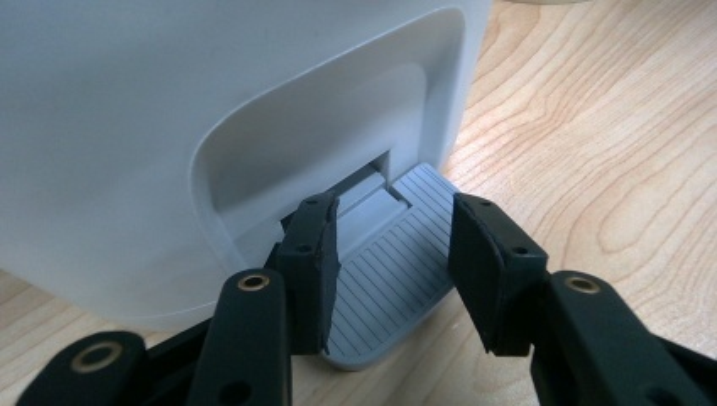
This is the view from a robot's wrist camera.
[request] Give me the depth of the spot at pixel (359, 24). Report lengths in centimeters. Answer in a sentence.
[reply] The distance from the camera to the spot at pixel (359, 24) is 6.3 cm.
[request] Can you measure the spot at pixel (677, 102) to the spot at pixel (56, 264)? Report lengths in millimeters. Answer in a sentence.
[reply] Measured in 3D, the distance from the spot at pixel (677, 102) to the spot at pixel (56, 264) is 236 mm.
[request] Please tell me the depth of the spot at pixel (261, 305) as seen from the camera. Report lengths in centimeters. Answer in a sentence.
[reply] The spot at pixel (261, 305) appears at a camera distance of 6.1 cm.
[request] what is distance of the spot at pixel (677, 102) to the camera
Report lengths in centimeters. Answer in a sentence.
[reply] The spot at pixel (677, 102) is at a depth of 16.9 cm.
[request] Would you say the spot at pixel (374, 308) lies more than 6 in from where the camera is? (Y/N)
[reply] N.
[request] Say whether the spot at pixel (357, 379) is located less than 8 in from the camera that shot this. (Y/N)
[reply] Y.
